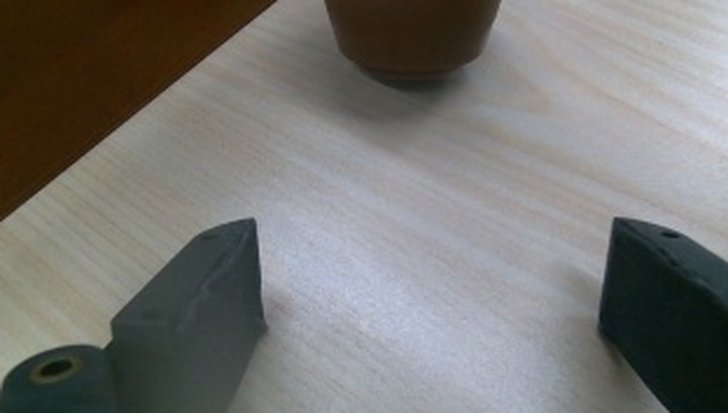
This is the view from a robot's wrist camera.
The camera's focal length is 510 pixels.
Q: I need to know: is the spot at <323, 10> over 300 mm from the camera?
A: nope
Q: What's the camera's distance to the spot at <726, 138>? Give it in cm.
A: roughly 12.4 cm
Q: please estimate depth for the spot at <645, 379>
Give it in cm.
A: roughly 7.7 cm
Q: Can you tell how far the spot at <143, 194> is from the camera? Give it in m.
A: roughly 0.124 m
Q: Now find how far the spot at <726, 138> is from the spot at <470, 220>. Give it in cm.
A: roughly 7.1 cm
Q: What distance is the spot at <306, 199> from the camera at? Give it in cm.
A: roughly 12.1 cm
